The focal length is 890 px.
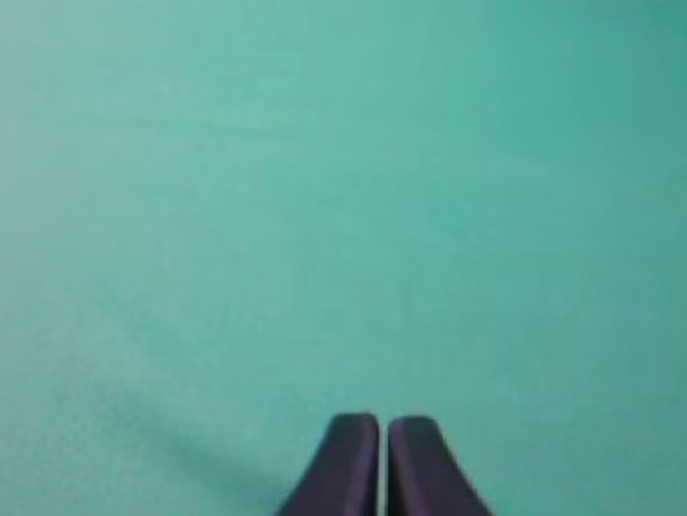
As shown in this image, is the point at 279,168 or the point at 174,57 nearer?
the point at 279,168

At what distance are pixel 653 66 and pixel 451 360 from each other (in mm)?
212

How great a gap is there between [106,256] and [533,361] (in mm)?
158

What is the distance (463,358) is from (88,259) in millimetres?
141

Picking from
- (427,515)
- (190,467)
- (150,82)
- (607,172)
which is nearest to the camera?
(427,515)

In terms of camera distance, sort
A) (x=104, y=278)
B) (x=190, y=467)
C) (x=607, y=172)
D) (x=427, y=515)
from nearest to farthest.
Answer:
(x=427, y=515), (x=190, y=467), (x=104, y=278), (x=607, y=172)

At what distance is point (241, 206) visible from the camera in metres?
0.352

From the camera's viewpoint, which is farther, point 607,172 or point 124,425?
point 607,172

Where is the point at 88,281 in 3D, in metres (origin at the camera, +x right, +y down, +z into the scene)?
(-0.090, 0.008, 0.324)

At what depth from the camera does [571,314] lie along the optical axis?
1.011 ft

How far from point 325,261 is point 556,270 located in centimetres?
8.5

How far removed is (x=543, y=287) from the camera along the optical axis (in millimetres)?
318

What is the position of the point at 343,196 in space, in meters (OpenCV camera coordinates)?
(0.000, -0.025, 0.356)

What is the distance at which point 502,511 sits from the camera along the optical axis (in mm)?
255

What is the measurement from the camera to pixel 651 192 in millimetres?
355

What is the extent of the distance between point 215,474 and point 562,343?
0.394 feet

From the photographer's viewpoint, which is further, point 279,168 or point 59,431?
point 279,168

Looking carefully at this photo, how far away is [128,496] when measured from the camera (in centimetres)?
26.2

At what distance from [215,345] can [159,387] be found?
0.076ft

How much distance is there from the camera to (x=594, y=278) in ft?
1.051

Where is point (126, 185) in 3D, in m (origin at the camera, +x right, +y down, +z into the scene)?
(-0.087, -0.029, 0.362)

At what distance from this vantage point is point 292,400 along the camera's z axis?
0.285 metres

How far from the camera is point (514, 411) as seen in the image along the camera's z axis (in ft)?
0.917
